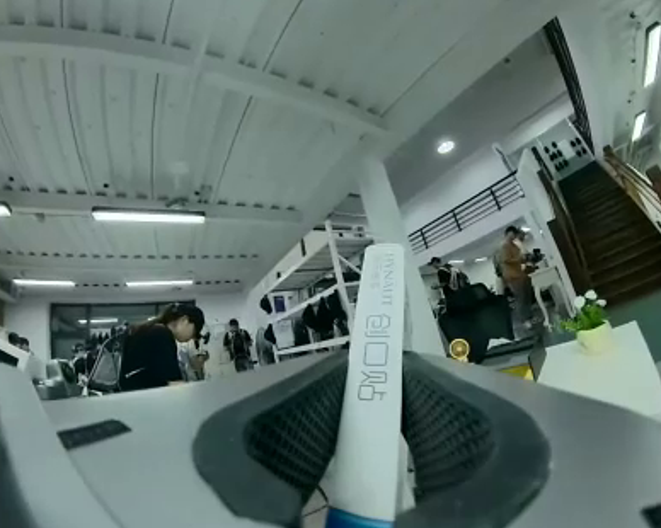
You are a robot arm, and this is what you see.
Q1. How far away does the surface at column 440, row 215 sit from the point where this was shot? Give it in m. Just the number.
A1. 7.94

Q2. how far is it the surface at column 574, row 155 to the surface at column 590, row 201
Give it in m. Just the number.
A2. 3.72

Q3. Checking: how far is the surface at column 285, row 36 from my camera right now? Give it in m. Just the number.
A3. 1.38

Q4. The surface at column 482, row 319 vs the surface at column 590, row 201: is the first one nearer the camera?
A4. yes

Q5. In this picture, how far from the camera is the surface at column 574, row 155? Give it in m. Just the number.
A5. 5.24

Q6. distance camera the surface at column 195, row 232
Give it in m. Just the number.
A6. 3.85

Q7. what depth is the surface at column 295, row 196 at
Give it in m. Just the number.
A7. 3.44

